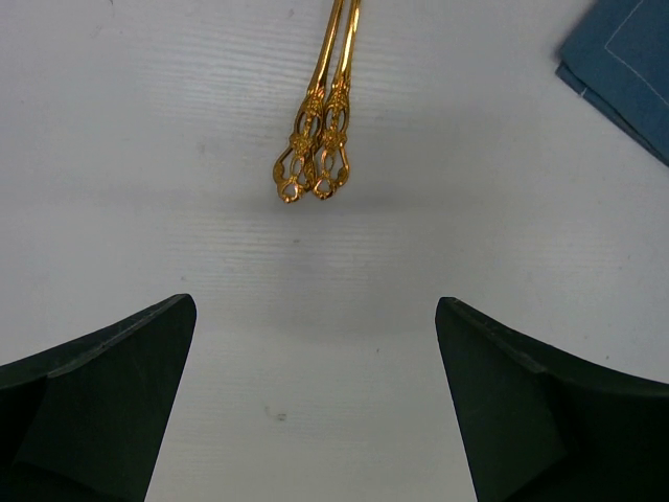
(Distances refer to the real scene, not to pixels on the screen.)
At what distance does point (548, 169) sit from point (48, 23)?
28.4cm

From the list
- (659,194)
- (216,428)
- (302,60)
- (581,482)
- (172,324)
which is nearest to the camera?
(581,482)

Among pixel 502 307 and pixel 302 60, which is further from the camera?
pixel 502 307

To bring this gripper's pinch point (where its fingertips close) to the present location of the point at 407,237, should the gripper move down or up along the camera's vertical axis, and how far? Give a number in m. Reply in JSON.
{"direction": "up", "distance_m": 0.029}

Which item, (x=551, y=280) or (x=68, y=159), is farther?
(x=551, y=280)

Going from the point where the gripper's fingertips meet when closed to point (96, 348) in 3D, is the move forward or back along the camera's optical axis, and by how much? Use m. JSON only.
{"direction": "back", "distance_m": 0.057}

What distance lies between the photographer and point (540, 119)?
0.757 ft

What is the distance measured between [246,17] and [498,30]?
0.133m

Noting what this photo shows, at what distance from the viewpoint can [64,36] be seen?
0.209 metres

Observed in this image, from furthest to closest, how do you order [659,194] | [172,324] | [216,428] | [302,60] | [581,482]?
1. [216,428]
2. [659,194]
3. [302,60]
4. [172,324]
5. [581,482]

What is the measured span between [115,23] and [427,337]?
25.5 cm

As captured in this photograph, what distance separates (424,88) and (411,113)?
0.58 inches

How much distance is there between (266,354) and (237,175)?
118 millimetres

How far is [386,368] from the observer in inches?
10.98

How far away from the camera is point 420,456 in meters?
0.304

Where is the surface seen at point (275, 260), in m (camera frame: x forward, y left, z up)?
(0.252, 0.034, -0.002)

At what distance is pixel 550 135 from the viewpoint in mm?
234

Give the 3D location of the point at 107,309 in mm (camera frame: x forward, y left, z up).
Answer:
(258, 142, -33)

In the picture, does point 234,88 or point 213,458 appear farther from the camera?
point 213,458

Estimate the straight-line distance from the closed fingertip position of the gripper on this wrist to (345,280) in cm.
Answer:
10.9

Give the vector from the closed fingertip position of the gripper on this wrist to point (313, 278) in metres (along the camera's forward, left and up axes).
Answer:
(0.107, 0.005, 0.004)

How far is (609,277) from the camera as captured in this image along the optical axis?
0.263 metres

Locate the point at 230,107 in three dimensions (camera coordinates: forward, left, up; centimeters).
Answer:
(22.3, 5.5, 8.3)

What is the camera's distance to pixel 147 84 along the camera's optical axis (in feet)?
0.714

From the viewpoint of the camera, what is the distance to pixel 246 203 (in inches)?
9.45

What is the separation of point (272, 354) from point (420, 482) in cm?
15.9

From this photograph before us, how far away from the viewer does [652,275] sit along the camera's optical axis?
26.3 cm
